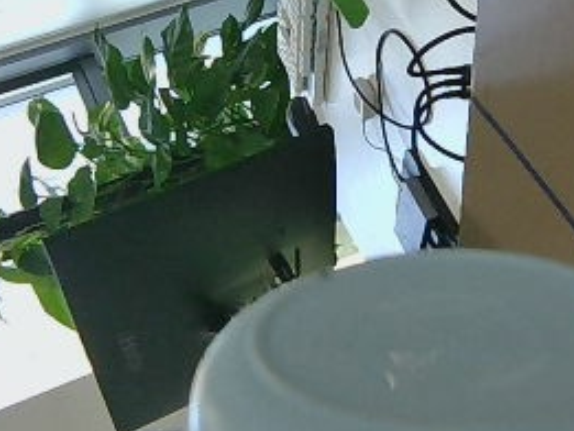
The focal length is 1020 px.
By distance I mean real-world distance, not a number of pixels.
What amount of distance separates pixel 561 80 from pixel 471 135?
197 millimetres

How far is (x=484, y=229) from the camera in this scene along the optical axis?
95.4cm

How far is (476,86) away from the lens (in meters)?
0.852

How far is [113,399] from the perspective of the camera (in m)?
1.305

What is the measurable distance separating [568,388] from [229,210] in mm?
996

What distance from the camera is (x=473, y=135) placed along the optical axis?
0.895 m

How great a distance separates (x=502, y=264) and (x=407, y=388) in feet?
0.115

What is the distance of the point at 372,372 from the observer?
0.420 feet

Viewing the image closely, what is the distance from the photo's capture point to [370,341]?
0.135 metres

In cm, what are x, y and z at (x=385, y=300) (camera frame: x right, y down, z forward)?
(1.4, 1.2, 14.5)

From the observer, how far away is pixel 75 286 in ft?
3.594

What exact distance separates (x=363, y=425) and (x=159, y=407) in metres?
1.277

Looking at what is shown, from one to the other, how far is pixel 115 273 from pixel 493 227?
410mm

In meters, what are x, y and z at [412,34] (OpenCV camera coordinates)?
(0.141, -0.204, 1.135)

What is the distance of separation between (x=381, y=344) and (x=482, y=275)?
0.077 ft

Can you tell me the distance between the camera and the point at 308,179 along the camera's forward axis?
44.90 inches

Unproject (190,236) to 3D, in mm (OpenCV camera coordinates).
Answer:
(-103, 21, 1116)

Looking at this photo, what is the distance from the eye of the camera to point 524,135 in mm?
799
